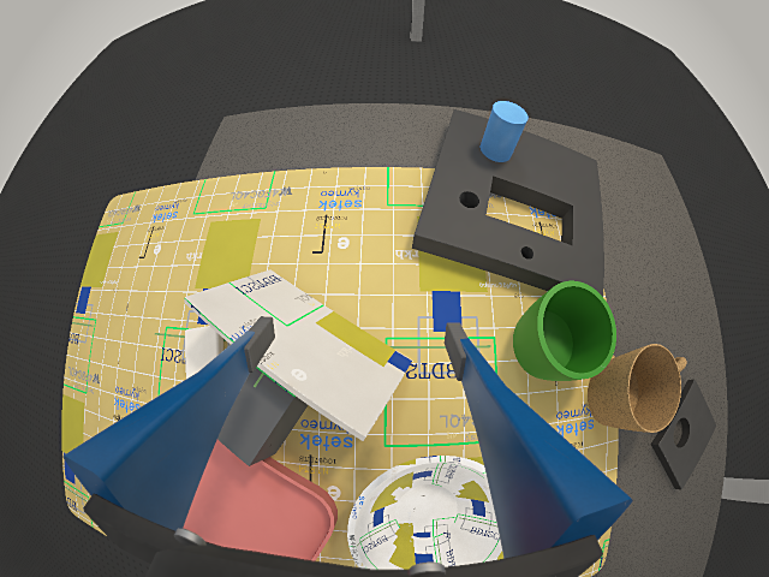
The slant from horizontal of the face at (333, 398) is 51 degrees.
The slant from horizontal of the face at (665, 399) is 87 degrees.
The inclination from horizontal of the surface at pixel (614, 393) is 87 degrees.
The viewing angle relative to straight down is 20 degrees.
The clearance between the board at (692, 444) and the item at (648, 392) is 5.3 cm.
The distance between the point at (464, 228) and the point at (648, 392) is 24.2 cm.
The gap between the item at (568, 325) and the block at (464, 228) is 1.3 cm.
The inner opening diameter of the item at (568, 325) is 6.6 cm.
